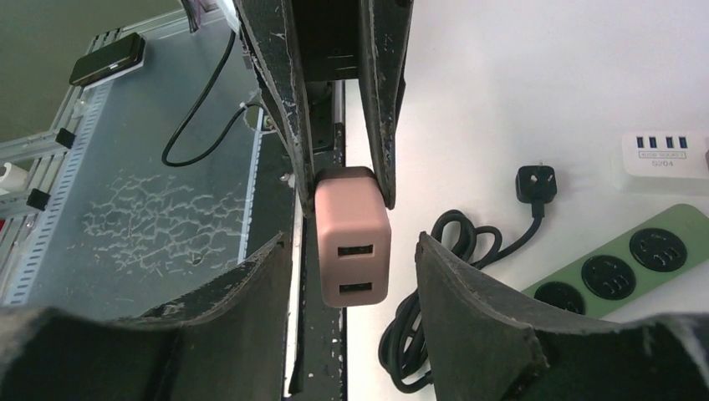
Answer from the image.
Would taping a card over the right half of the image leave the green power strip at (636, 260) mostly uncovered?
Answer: No.
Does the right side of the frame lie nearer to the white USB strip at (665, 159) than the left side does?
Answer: Yes.
